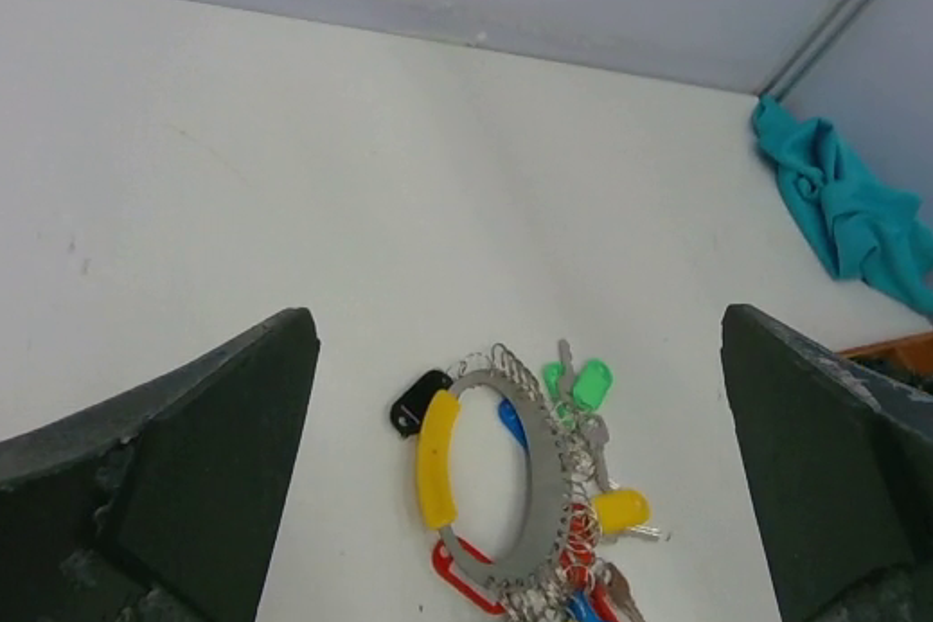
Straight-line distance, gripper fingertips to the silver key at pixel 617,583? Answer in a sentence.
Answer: The gap between the jaw tips and the silver key at pixel 617,583 is about 299 millimeters.
